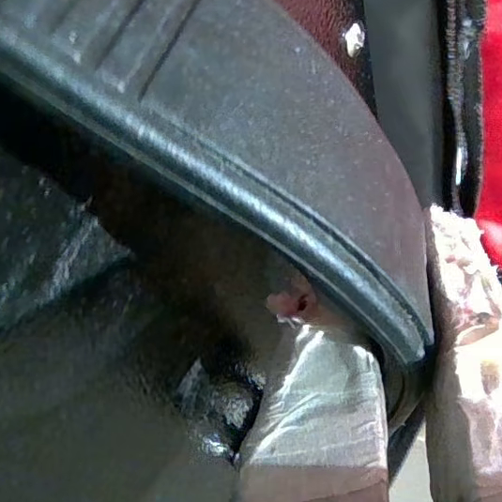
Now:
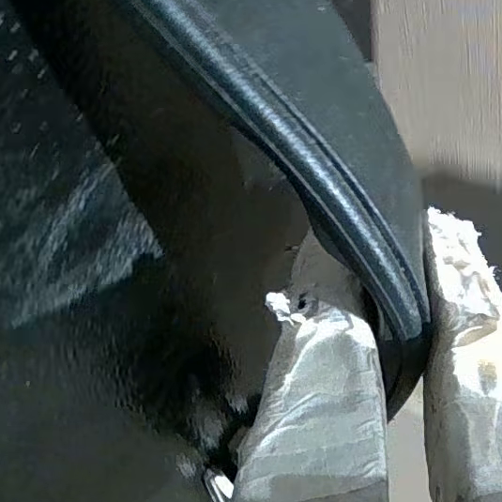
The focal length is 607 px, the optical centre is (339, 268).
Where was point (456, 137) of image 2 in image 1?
out of view
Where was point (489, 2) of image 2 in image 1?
out of view
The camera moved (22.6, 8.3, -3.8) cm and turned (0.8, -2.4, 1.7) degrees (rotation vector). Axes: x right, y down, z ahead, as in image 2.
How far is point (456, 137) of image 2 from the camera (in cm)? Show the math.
Match in image 1: out of view, so can't triangulate
Estimated depth ≈ 33.5 cm
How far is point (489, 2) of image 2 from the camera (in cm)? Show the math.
Match in image 1: out of view, so can't triangulate
Estimated depth ≈ 26.7 cm
